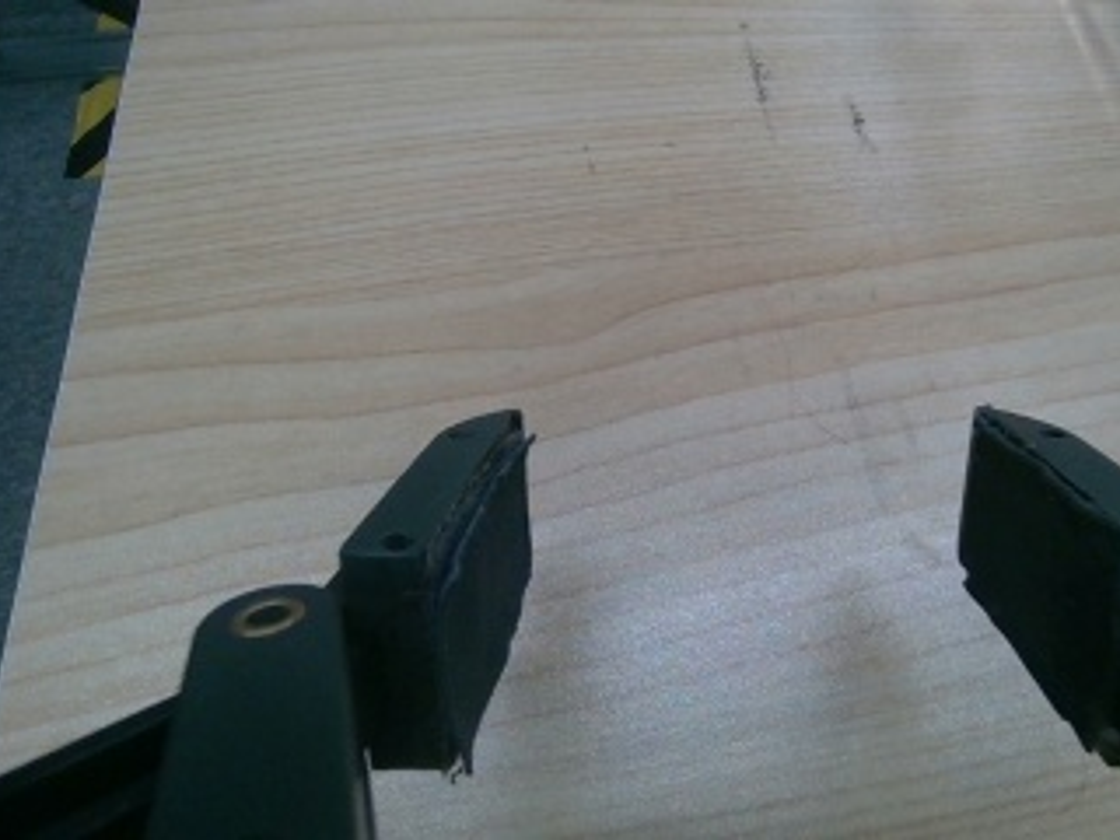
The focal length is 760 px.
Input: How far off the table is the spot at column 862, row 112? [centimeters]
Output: 0.0
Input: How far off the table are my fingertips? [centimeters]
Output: 2.1
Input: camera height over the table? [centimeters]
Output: 12.5
